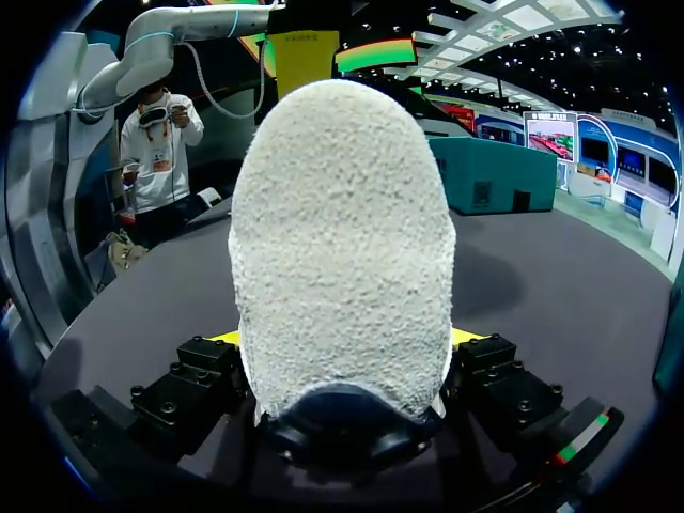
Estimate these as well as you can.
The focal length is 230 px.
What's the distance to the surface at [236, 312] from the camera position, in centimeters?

17.1 cm

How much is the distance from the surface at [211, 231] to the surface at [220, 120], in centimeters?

253.6 cm

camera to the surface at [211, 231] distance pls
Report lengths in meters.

0.398 m

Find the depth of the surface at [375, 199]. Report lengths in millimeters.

55 mm

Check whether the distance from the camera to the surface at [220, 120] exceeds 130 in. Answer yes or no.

no

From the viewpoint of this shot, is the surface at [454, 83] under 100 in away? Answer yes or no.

no

